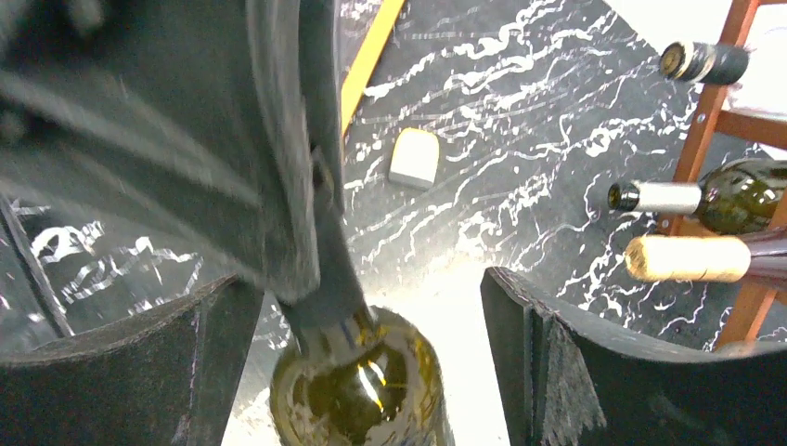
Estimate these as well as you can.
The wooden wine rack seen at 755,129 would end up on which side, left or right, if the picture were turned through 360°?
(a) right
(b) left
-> a
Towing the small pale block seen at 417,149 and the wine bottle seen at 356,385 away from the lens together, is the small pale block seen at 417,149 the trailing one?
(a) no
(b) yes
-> a
